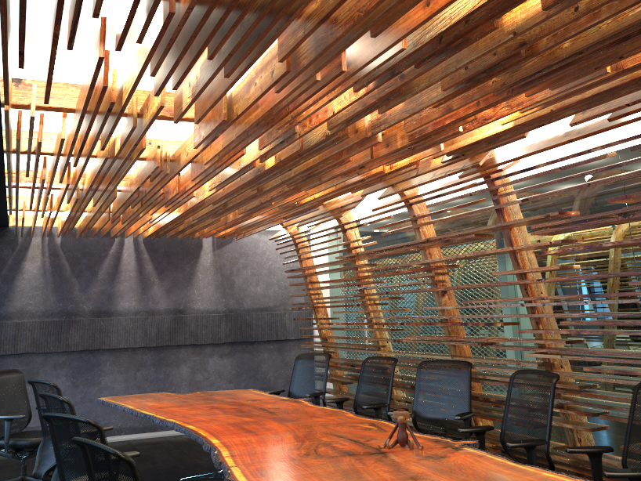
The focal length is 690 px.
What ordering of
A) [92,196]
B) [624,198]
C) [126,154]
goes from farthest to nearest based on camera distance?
[92,196] → [126,154] → [624,198]

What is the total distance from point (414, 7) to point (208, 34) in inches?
36.2

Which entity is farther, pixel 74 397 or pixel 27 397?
pixel 74 397

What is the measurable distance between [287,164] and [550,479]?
306 cm

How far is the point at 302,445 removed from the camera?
16.5 feet

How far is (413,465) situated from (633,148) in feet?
7.77

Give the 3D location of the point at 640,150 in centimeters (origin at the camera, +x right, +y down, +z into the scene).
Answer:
(278, -77, 589)

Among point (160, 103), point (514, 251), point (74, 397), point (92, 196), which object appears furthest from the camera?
point (74, 397)

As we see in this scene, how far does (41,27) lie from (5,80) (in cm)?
104

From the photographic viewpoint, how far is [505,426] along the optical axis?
550 cm

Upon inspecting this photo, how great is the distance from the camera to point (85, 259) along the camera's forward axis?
414 inches

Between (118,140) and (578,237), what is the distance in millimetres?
4307

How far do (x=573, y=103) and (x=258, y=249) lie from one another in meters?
7.90

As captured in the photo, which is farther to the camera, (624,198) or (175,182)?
(175,182)

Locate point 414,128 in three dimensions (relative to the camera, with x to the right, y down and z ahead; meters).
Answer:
(0.65, -0.77, 4.65)

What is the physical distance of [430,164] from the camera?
6107 mm

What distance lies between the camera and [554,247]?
691 centimetres

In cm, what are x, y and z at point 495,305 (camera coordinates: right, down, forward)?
(150, 55, 602)

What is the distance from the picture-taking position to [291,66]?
11.6 ft

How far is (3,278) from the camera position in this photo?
10.1 metres

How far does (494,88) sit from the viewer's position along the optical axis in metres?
3.85

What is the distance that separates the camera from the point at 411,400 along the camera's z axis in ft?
26.1

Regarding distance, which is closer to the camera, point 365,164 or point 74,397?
point 365,164
